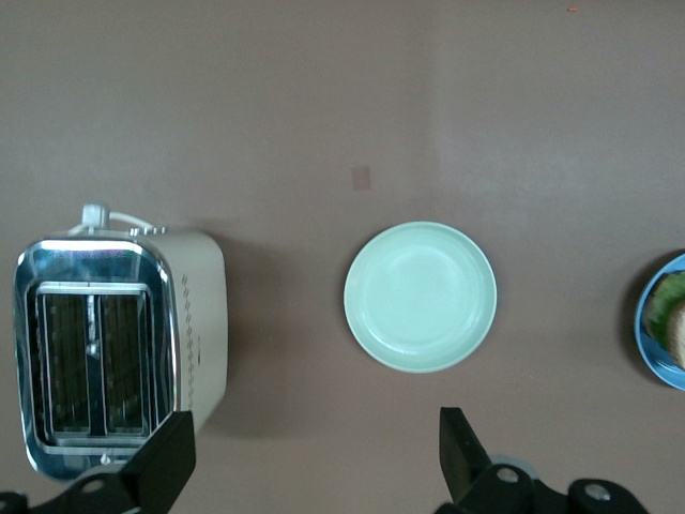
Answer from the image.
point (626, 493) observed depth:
3.8 in
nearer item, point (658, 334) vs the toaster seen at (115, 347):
the toaster seen at (115, 347)
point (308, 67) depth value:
21.2 in
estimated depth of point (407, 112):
21.4 in
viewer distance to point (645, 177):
21.6 in
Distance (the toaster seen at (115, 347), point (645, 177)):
26.5 in
